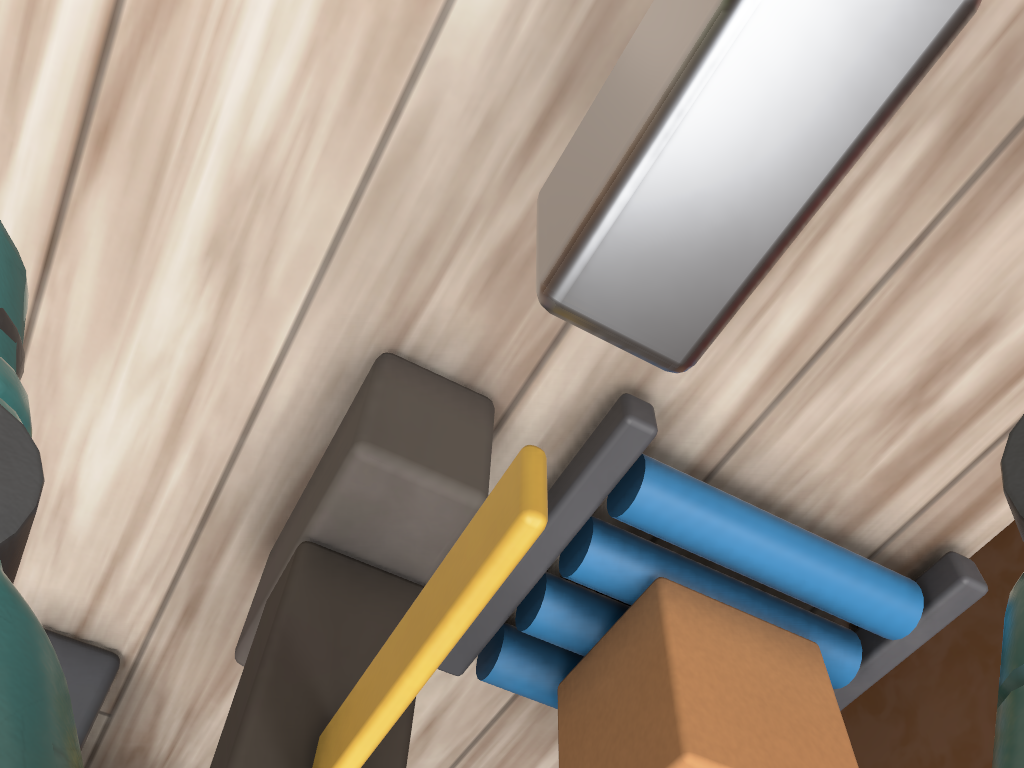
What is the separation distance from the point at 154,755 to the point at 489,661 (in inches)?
13.94

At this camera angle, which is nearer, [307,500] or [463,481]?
[463,481]

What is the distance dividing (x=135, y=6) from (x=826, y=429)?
1.491 ft

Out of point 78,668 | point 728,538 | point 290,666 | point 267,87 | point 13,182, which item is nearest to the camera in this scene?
point 290,666

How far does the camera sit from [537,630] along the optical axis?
1.938 feet

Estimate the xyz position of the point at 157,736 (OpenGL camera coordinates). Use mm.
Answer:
(-304, -303, -755)

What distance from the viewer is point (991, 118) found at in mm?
445

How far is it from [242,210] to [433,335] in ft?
0.420

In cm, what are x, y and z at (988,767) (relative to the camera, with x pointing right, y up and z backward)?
(37.4, -30.1, -69.0)

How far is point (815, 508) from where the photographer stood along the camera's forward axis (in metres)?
0.592

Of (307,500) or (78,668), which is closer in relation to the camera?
(307,500)

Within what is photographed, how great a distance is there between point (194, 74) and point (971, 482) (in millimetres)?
528

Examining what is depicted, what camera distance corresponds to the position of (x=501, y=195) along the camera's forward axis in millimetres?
475

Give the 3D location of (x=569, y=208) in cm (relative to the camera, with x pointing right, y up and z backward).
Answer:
(1.8, 5.6, -28.1)

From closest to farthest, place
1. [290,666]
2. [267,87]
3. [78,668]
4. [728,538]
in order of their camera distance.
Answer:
[290,666], [267,87], [728,538], [78,668]

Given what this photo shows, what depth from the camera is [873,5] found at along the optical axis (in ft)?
0.731

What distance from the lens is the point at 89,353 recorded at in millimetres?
539

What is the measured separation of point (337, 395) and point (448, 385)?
7.4 centimetres

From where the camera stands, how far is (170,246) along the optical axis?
1.631 feet

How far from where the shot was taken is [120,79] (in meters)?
0.446

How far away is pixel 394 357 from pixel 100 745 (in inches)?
19.69

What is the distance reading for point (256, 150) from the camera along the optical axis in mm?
465
